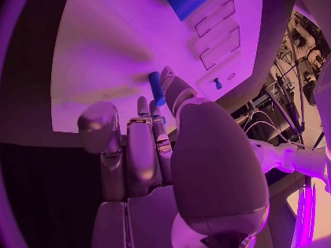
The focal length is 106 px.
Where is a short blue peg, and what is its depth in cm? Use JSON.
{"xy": [156, 84], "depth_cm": 13.6}
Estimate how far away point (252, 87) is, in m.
0.422
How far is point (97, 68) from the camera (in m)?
0.103
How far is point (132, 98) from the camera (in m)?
0.181
